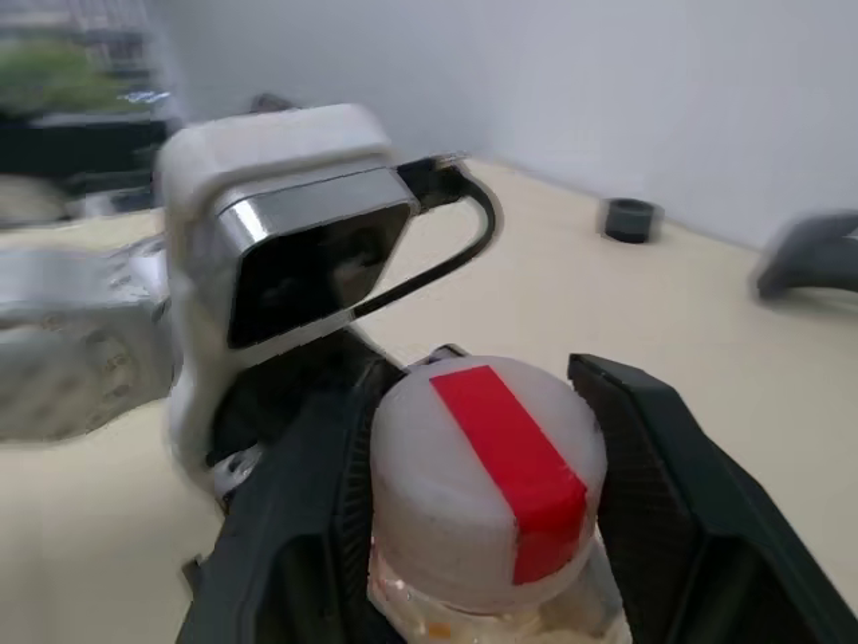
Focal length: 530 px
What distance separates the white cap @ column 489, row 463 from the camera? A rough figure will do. about 0.08 metres
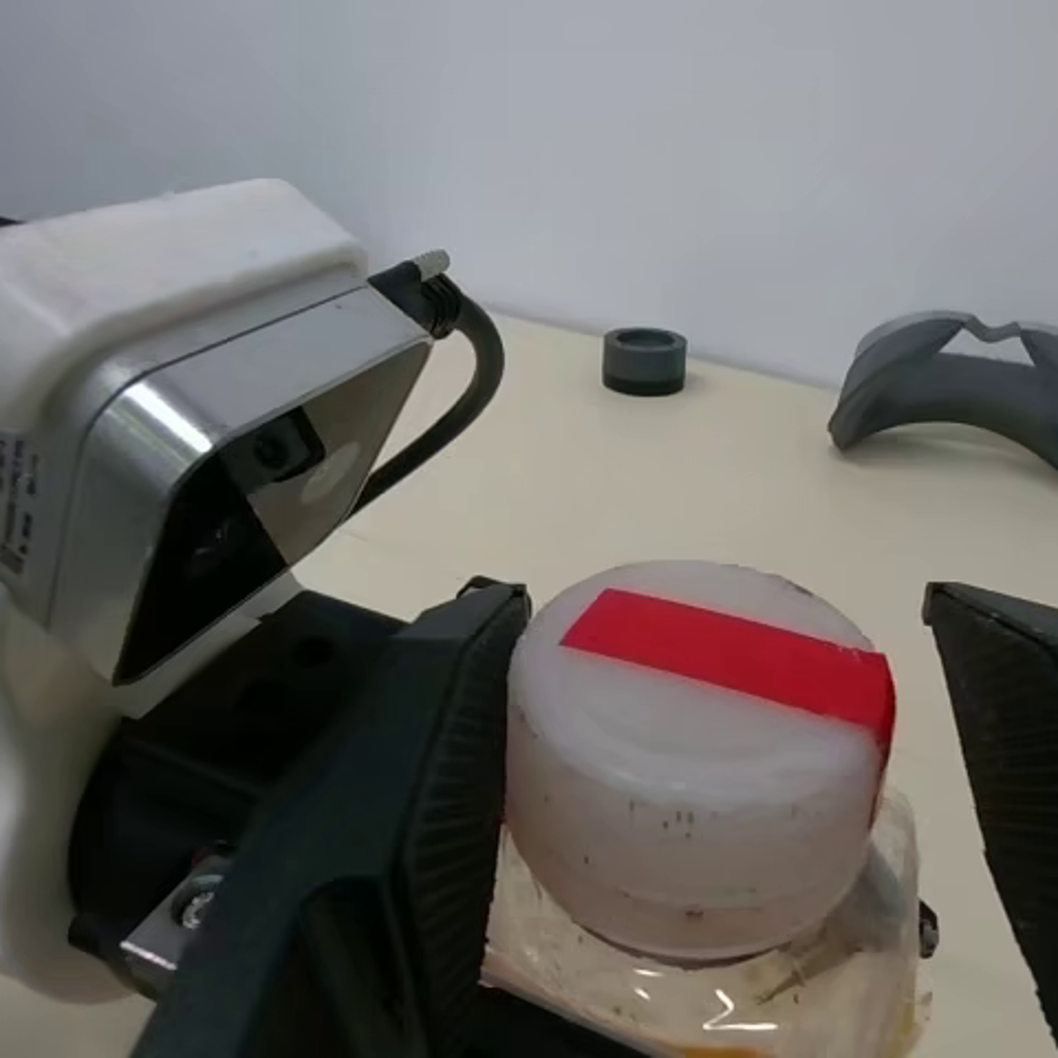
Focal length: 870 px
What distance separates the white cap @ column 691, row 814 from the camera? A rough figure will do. about 0.08 metres
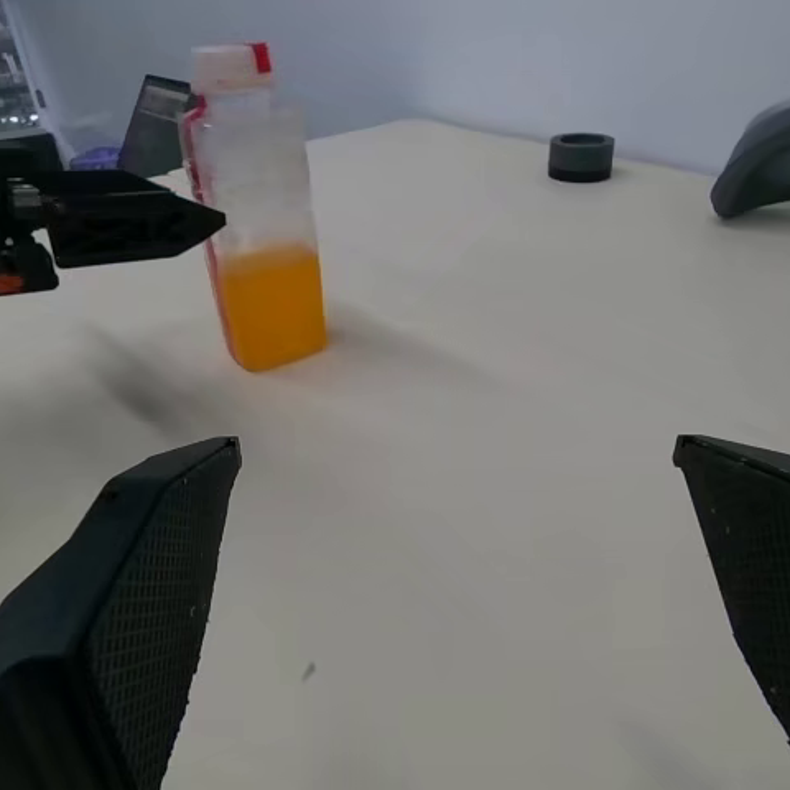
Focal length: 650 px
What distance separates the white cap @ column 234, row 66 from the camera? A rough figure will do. about 0.29 metres
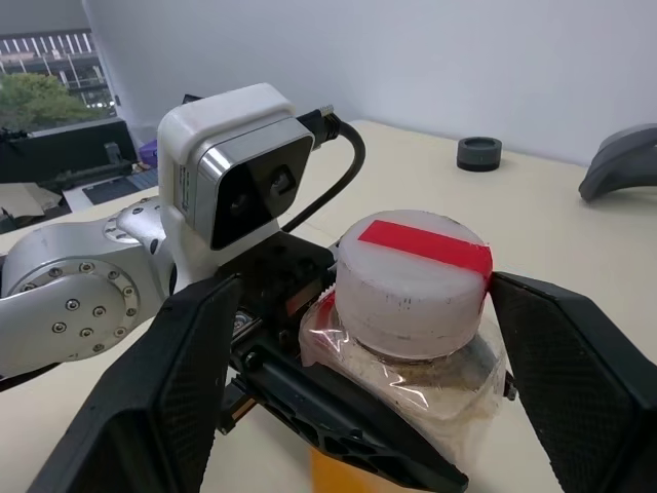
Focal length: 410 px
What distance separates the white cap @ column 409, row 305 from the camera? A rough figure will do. about 0.09 metres
